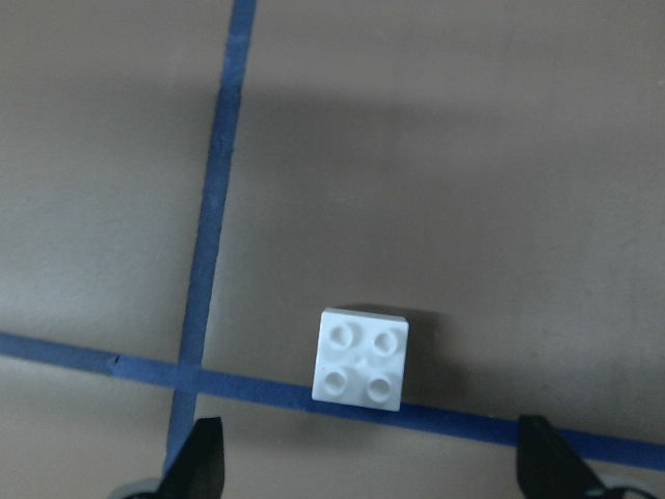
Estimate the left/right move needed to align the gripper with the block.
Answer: 0.4 centimetres left
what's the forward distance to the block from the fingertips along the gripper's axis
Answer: 0.7 centimetres
